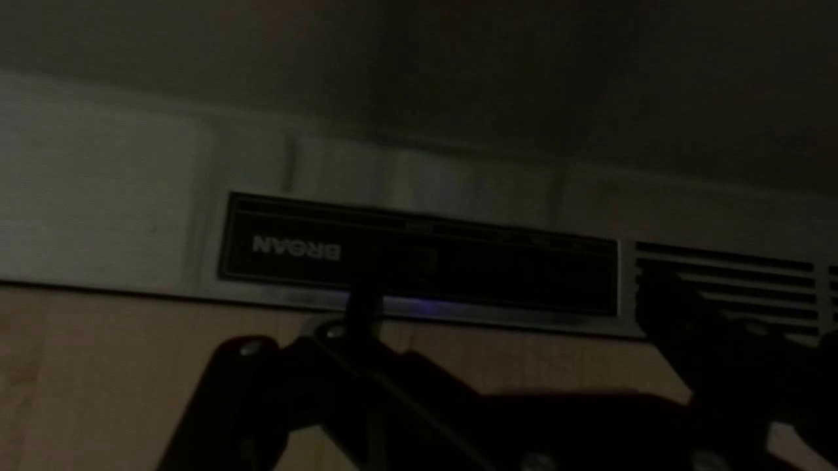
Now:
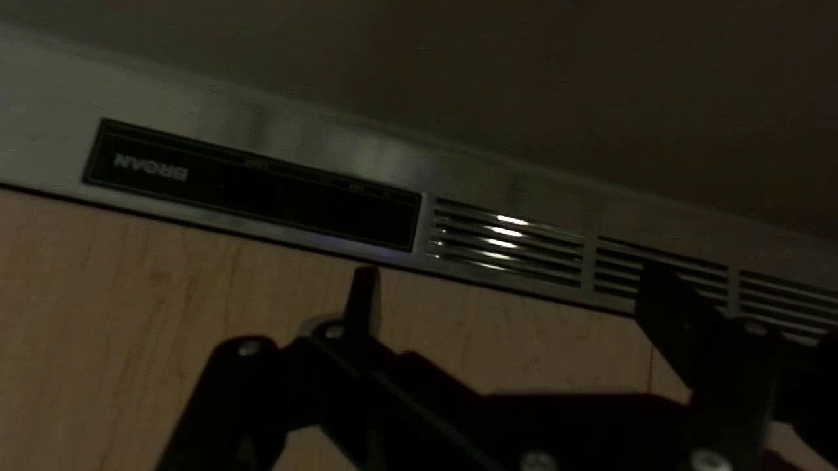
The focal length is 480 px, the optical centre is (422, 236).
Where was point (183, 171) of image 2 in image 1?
[335, 248]
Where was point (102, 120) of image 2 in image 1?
[231, 196]
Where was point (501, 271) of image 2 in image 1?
hidden
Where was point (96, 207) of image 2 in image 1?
[237, 307]
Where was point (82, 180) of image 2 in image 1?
[218, 276]
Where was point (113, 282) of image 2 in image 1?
hidden
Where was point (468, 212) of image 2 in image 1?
[676, 256]
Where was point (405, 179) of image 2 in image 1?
[595, 224]
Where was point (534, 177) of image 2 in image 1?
[746, 202]
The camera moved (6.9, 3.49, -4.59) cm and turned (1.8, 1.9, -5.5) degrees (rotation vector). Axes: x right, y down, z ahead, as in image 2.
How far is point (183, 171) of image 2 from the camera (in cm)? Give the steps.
In image 1: (335, 248)
Lens distortion: small
Without the rotation = (335, 248) rotated by (-1.8, -1.9, 5.5) degrees = (317, 254)
Shift in x = 317 − 183 = 134 px
Pixels from centre = 317 − 422 = -105 px
Depth = (focal length × move right − pixels from centre × move ahead) ÷ shift = (480 × 6.9 − (-105) × (-4.59)) ÷ 134 = (3312 − 481.95) ÷ 134 = 2830.05 ÷ 134 = 21.1 cm
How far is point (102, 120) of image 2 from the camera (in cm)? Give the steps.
In image 1: (231, 196)
Lens distortion: small
Without the rotation = (231, 196) rotated by (-1.8, -1.9, 5.5) degrees = (217, 192)
Shift in x = 217 − 102 = 115 px
Pixels from centre = 217 − 422 = -205 px
Depth = (focal length × move right − pixels from centre × move ahead) ÷ shift = (480 × 6.9 − (-205) × (-4.59)) ÷ 115 = (3312 − 940.95) ÷ 115 = 2371.05 ÷ 115 = 20.6 cm
